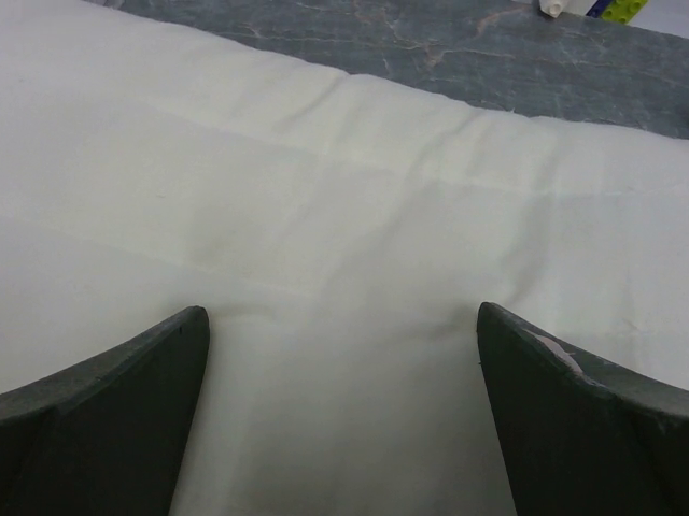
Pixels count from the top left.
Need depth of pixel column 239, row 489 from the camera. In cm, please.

Looks like 12.6 cm.

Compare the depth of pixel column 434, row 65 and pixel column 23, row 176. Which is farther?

That's pixel column 434, row 65.

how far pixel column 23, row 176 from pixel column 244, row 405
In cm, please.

It's about 11.7 cm.

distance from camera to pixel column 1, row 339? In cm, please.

About 13.8 cm.

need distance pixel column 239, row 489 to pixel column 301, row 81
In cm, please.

Just about 16.1 cm.

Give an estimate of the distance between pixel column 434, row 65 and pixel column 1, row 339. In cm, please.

~32.5 cm

